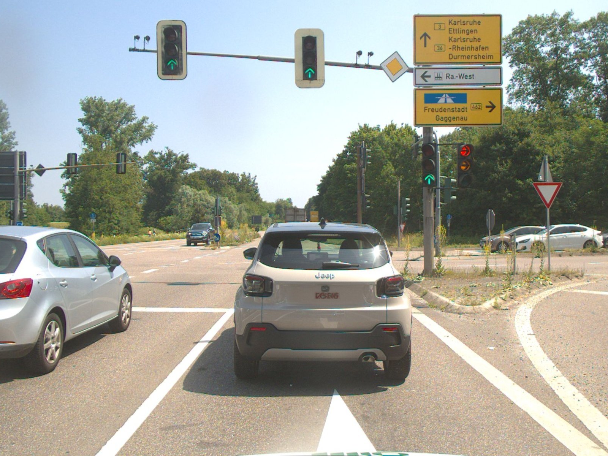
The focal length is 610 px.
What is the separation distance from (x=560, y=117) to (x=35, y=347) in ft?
196

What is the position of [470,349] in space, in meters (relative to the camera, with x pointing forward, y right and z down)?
(7.68, 2.10, 1.46)

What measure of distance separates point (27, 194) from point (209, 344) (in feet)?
124

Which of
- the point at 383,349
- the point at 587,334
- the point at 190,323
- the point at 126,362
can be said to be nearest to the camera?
the point at 383,349

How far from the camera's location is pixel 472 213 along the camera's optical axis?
56.1 metres

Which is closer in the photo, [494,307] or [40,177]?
[494,307]

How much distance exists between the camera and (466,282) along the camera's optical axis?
14873mm

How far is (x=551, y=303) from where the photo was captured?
1200 cm

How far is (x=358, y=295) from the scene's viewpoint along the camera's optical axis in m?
5.64

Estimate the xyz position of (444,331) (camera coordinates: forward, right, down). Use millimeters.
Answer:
(8991, 2078, 1455)

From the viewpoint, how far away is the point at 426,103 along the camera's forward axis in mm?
16447

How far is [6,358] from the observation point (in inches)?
219

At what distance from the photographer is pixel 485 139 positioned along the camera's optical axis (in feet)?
185

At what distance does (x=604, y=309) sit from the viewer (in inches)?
442

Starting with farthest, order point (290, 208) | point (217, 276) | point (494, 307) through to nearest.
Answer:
point (290, 208) → point (217, 276) → point (494, 307)

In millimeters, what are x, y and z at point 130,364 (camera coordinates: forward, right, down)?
(6726, -1870, 1412)

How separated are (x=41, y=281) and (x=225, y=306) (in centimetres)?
574

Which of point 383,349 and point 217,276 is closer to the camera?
point 383,349

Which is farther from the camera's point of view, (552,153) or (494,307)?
(552,153)

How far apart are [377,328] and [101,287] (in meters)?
3.79

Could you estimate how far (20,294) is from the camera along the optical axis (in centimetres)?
577

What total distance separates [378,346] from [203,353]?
8.67ft

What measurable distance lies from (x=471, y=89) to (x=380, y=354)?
40.7 feet
